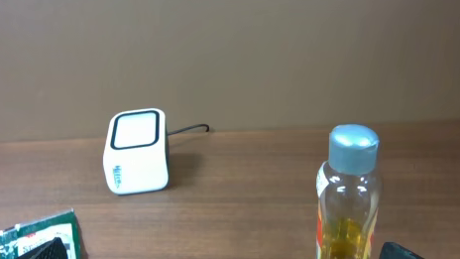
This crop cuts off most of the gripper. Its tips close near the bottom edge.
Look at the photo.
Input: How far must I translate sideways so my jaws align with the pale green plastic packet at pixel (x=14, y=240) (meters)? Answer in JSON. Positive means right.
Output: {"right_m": -0.254}
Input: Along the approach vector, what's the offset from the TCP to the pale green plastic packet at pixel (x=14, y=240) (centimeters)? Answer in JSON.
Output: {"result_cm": 22.7}
